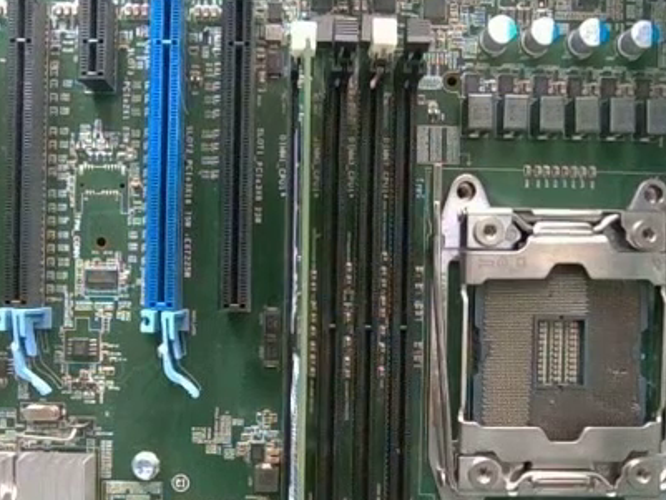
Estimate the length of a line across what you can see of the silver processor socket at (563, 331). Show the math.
True span ≈ 8.3 cm
Edge pixels: (561, 496), (566, 210)
Span in the image = √((566 − 561)² + (496 − 210)²) = 286 px
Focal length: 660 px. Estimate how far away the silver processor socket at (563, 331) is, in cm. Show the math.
Distance from the camera = focal length × true span ÷ span in the image = 660 × 8.3 ÷ 286 = 19.2 cm
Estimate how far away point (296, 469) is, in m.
0.184
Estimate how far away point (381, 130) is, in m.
0.189
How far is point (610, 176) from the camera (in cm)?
19.3
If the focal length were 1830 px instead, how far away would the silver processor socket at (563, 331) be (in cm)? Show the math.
Distance from the camera = focal length × true span ÷ span in the image = 1830 × 8.3 ÷ 286 = 53.1 cm
